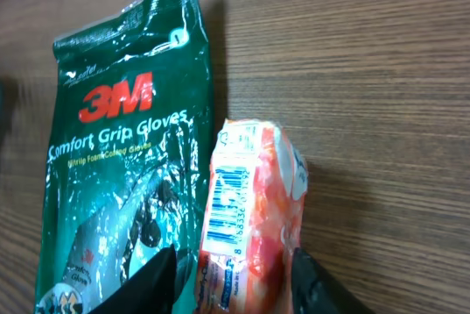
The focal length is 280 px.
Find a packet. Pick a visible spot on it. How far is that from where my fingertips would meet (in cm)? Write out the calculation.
Where the fingertips would meet: at (233, 261), depth ~ 9.5 cm
Packet: at (250, 236), depth ~ 8.9 cm
Forward = object depth - fingertip depth = 8.9 - 9.5 = -0.6 cm
Right of the fingertips ~ 0.6 cm
Down from the fingertips ~ -1.0 cm
Straight-line distance = sqrt(forward**2 + right**2 + down**2) = sqrt((-0.6)**2 + 0.6**2 + (-1.0)**2) = 1.3 cm
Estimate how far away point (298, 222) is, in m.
0.108
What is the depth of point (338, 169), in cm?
13.6
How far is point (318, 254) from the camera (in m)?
0.129
